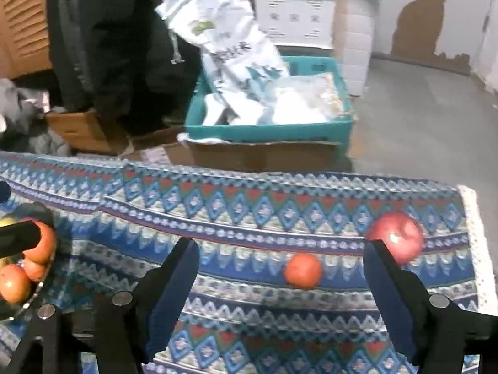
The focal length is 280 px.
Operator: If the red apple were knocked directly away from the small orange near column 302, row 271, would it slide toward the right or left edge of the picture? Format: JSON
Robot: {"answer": "right"}
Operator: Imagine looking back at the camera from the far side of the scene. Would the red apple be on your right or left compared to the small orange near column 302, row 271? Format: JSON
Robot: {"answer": "left"}
